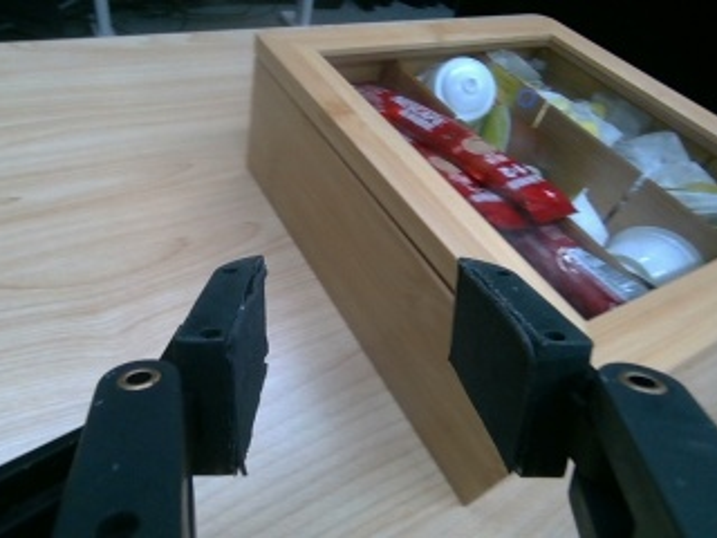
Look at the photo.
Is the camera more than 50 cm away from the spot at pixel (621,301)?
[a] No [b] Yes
[a]
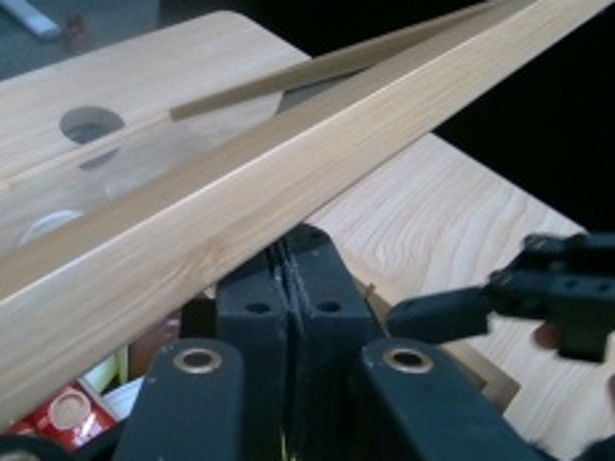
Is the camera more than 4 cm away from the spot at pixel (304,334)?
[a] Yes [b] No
[a]
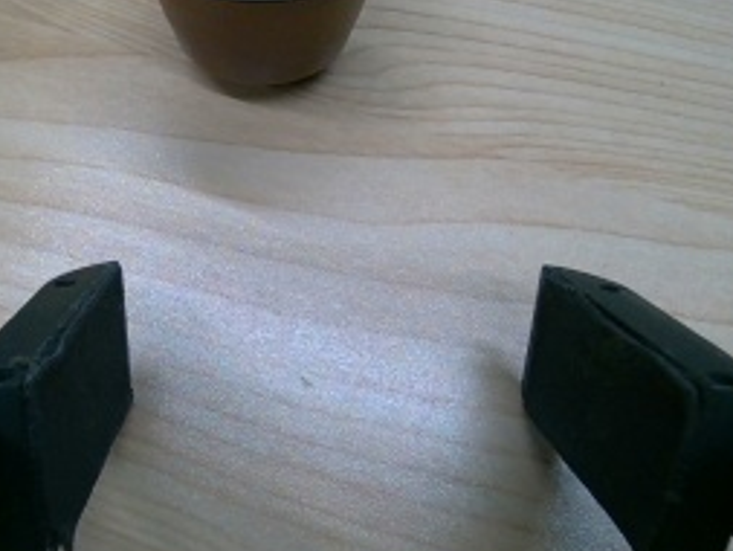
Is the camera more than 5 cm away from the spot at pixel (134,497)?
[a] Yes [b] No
[a]
